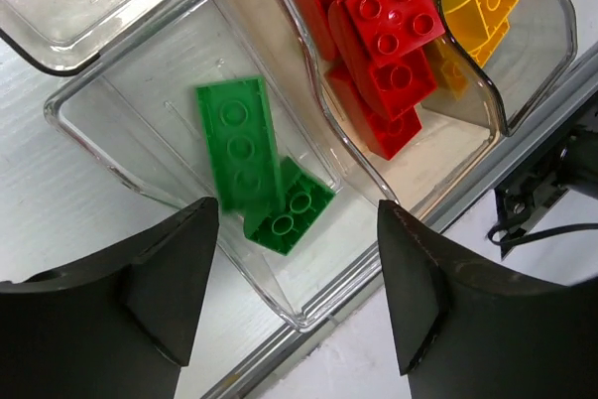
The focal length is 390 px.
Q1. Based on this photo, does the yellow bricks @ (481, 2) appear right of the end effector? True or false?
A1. True.

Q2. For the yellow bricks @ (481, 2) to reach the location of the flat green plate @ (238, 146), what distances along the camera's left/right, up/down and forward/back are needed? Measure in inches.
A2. 5.0in to the left, 3.1in down, 1.0in back.

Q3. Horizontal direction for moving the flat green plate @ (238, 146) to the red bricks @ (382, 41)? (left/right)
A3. Right.

